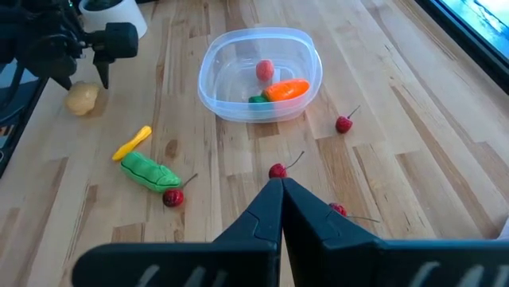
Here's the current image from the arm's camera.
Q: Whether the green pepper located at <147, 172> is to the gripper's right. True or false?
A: false
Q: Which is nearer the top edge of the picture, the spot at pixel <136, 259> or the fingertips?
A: the fingertips
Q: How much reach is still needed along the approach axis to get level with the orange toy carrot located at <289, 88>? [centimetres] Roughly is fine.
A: approx. 27cm
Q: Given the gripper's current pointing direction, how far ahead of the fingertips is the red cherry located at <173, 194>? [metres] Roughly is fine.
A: approx. 0.18m
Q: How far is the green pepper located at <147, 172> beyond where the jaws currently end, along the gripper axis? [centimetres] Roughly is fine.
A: approx. 19cm
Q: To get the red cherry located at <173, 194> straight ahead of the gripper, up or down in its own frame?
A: down
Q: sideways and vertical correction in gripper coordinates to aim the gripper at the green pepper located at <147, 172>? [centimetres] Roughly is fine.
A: left 15cm and down 9cm
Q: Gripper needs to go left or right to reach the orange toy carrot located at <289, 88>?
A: right
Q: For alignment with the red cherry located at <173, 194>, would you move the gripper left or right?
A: left
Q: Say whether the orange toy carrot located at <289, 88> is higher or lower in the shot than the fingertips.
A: higher
